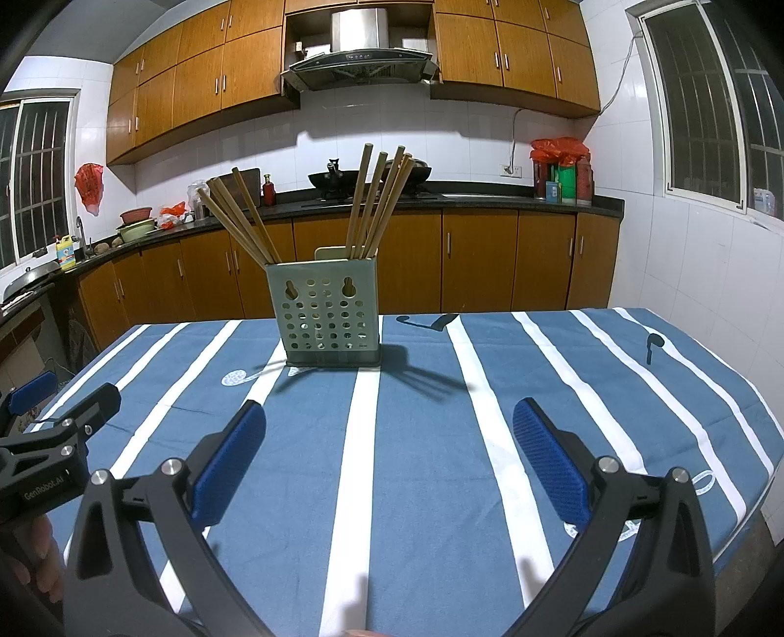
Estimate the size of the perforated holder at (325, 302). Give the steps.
Physical size ≈ 15.6 cm
Opposite edges: (320, 247), (326, 366)
Size in pixels = sqrt((326 - 320)^2 + (366 - 247)^2) = 119 px
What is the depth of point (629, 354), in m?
0.37
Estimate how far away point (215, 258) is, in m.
1.49
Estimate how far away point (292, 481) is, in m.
0.22
